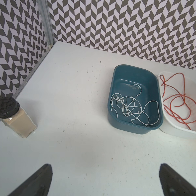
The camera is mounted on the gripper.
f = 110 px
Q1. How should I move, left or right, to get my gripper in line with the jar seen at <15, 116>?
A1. left

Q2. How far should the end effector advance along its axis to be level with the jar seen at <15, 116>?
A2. about 156 millimetres

